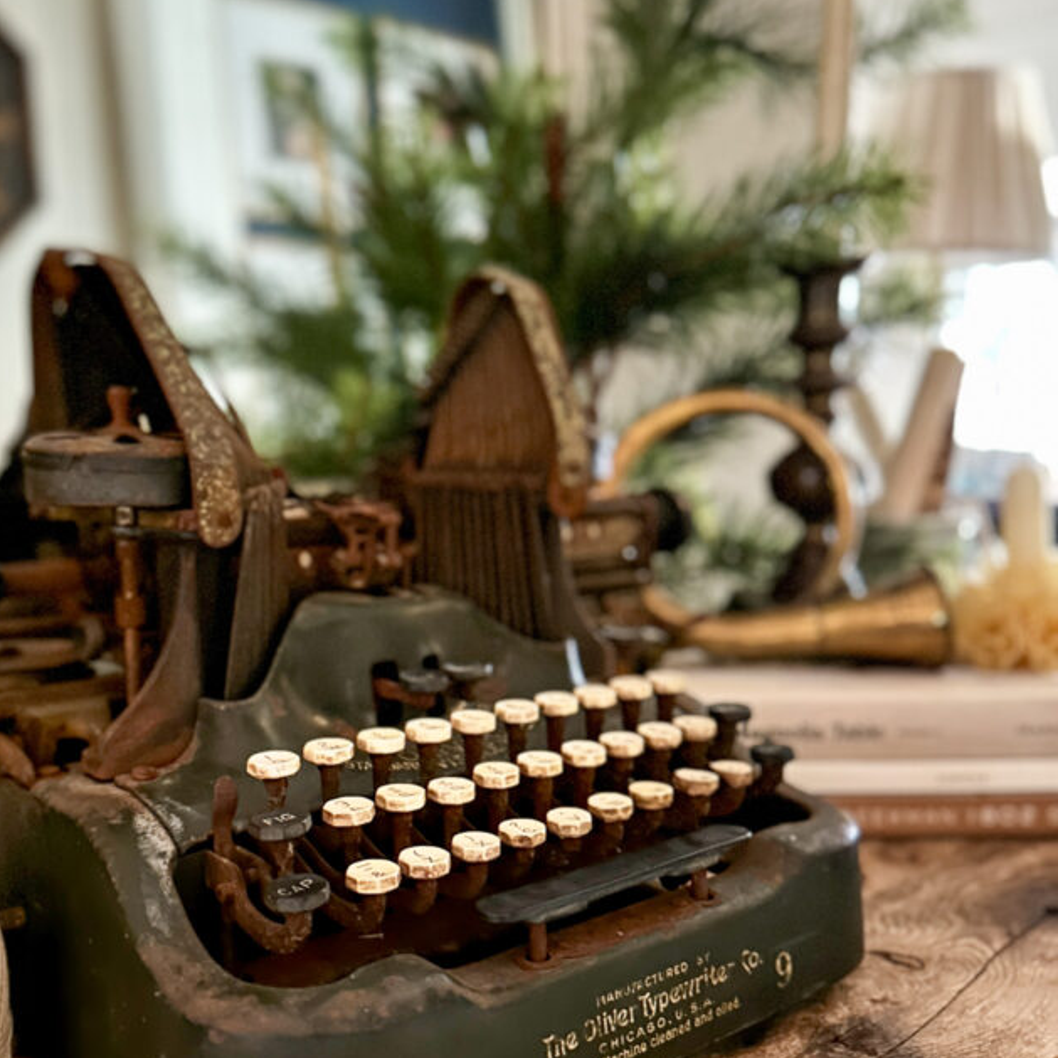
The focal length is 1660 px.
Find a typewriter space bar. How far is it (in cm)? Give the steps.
Pixel: (611, 877)
Opposite edges: (483, 914), (749, 831)
Span in pixels = sqrt((749 - 483)^2 + (914 - 831)^2) = 279 px
True span: about 10.5 cm
Depth = focal length * true span / span in pixels = 1660 * 10.5 / 279 = 62.5 cm
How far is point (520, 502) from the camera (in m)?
0.750
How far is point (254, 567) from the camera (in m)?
0.674
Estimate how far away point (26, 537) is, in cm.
80.9
